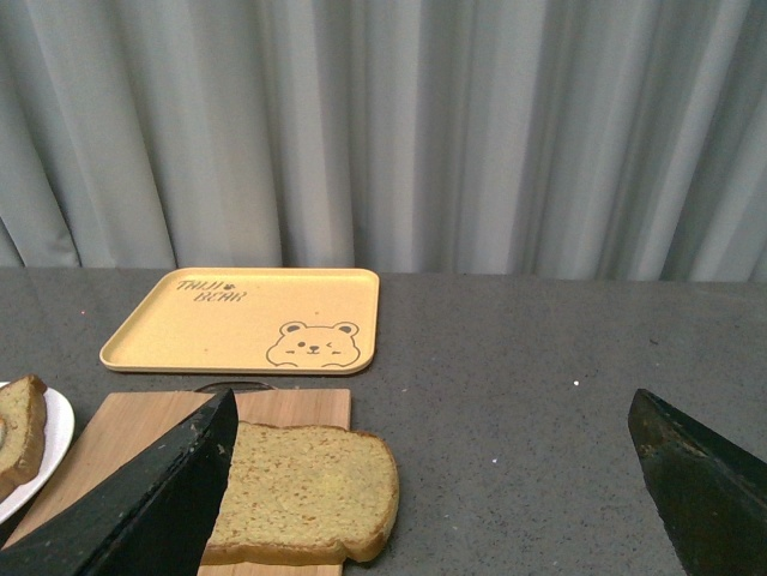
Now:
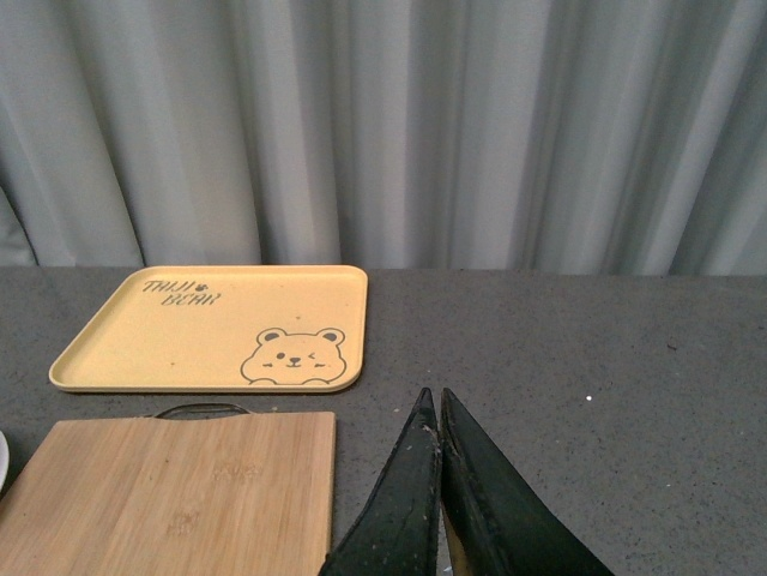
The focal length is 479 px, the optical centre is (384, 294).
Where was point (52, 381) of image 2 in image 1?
[102, 361]
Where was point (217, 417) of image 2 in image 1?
[247, 392]
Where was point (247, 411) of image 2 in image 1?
[273, 387]
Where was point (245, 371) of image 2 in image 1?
[270, 356]
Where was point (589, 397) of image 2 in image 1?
[576, 382]
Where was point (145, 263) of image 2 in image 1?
[178, 265]
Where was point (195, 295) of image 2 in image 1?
[224, 293]
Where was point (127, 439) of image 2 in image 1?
[171, 408]
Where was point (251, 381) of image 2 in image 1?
[275, 364]
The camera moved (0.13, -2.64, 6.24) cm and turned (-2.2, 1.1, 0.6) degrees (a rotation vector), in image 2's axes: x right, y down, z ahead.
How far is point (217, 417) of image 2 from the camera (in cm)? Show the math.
Same point in image 1: (247, 392)
Lens distortion: small
With the camera's turn undone = (247, 392) rotated by (2.2, -1.1, -0.6) degrees = (239, 375)
Parallax in y = 375 - 417 = -42 px
Pixels from centre = 375 - 294 = 81 px
Depth = (focal length · move down - pixels from centre · move ahead) / parallax = (479 · (-2.64) - 81 · 6.24) / (-42) = (-1264.56 - 505.44) / (-42) = -1770 / (-42) = 42.1 cm
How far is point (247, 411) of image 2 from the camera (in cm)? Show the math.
Same point in image 1: (273, 387)
Lens distortion: small
With the camera's turn undone = (273, 387) rotated by (2.2, -1.1, -0.6) degrees = (265, 370)
Parallax in y = 370 - 411 = -41 px
Pixels from centre = 370 - 294 = 76 px
Depth = (focal length · move down - pixels from centre · move ahead) / parallax = (479 · (-2.64) - 76 · 6.24) / (-41) = (-1264.56 - 474.24) / (-41) = -1738.8 / (-41) = 42.4 cm
